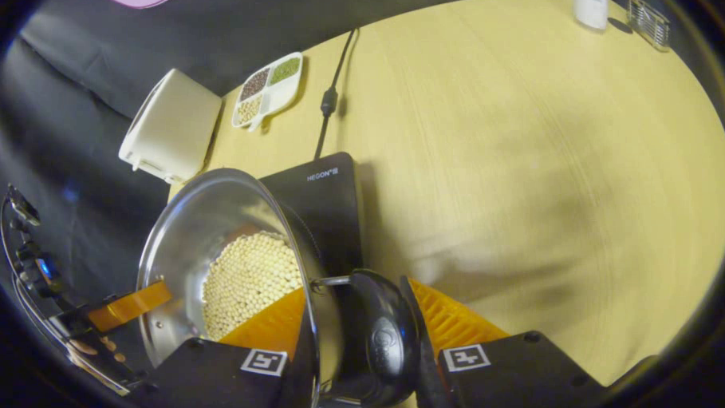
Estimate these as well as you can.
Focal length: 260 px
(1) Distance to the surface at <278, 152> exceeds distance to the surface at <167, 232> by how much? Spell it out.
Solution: eleven centimetres
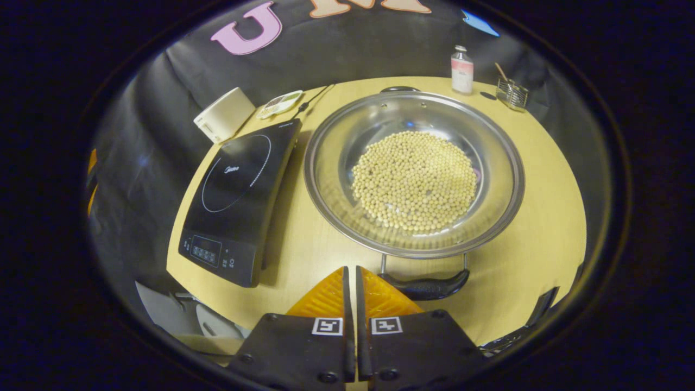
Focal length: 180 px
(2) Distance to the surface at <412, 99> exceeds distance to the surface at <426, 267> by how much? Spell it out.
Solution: six centimetres
